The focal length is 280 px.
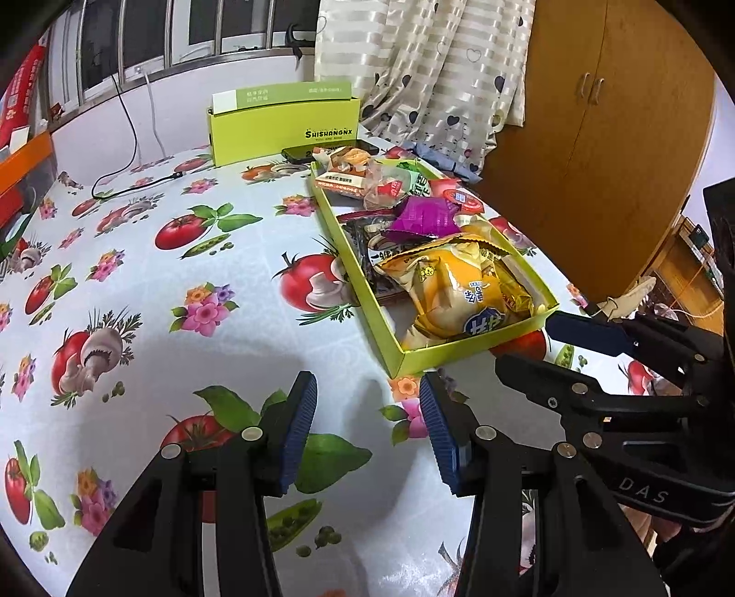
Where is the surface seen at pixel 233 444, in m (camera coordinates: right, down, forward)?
(-0.040, 0.041, 0.071)

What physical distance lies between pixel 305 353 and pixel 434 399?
0.108m

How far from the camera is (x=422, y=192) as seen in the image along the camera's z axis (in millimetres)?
258

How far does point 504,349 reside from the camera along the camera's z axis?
0.203 metres

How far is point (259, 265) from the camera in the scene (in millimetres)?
234

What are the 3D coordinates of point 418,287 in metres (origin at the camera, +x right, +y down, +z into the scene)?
(0.031, -0.012, 0.166)

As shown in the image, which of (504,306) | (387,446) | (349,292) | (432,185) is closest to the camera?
(387,446)

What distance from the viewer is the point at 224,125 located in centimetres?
33.8

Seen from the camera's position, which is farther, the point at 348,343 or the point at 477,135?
the point at 477,135

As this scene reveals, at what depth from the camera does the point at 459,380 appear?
0.601 ft

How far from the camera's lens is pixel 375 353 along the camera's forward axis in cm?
19.1

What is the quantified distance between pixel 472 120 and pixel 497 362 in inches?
38.37

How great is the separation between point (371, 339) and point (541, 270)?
8.94 inches

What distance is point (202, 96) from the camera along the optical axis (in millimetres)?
494

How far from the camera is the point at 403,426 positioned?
0.522ft

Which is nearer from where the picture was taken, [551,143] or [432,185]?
[432,185]

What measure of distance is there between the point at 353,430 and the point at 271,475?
9.4 centimetres

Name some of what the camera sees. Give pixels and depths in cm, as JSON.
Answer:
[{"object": "tabletop", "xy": [138, 257], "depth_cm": 22.7}, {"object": "green tray", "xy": [464, 352], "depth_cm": 18.5}]
